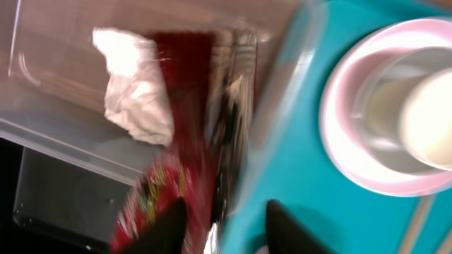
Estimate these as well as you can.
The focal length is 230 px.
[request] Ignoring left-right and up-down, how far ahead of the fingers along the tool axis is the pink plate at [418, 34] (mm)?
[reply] The axial distance from the jaws to the pink plate is 177 mm.
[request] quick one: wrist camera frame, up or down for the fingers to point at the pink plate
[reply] In the camera picture, the jaws need to travel toward the pink plate by going up.
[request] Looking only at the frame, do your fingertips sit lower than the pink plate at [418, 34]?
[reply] Yes.
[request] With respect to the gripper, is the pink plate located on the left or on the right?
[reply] The side of the gripper that the pink plate is on is the right.
